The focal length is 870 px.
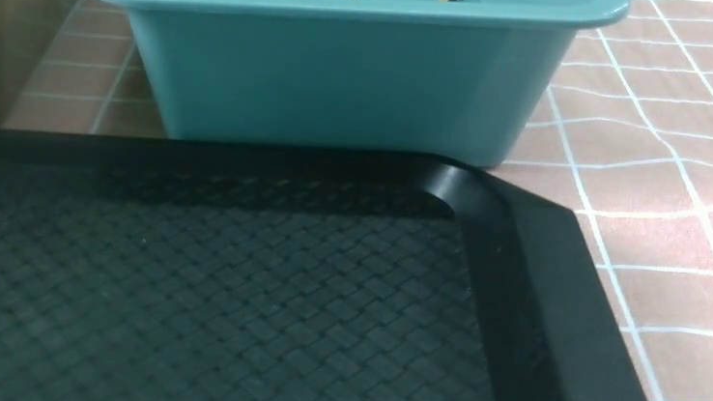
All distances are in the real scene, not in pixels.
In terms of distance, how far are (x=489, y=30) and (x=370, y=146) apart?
0.273 ft

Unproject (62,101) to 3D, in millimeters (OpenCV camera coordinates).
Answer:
(-152, -51, 448)

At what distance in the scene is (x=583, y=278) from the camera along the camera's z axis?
326mm

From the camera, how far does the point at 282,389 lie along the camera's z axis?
29.9cm

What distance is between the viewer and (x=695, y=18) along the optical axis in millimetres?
602

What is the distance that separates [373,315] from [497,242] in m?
0.062

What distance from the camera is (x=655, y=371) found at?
1.089ft

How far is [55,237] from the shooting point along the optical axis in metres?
0.357

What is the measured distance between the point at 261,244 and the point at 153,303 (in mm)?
55

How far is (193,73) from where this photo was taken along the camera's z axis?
15.14 inches

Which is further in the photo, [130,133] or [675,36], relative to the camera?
[675,36]

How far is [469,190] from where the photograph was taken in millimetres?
392

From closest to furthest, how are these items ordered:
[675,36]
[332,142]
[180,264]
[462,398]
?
[462,398]
[180,264]
[332,142]
[675,36]

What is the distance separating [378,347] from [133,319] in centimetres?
9.2

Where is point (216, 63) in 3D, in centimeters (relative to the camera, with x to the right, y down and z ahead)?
(-6.0, -5.9, 37.9)

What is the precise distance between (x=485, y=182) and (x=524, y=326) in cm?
9.0

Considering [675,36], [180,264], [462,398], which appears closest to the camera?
[462,398]

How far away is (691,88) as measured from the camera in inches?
20.54

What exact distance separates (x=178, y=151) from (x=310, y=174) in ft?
0.203

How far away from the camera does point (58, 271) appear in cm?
34.1

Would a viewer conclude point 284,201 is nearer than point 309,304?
No

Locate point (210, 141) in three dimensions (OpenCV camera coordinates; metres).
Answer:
(-0.070, -0.028, 0.416)
